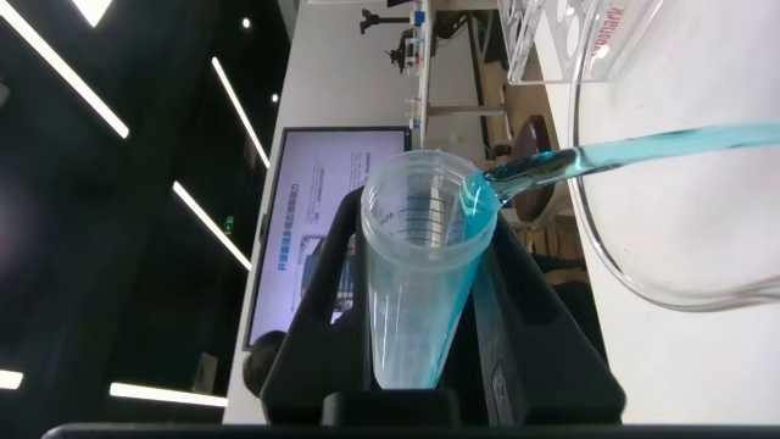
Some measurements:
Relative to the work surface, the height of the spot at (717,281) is zero inches.
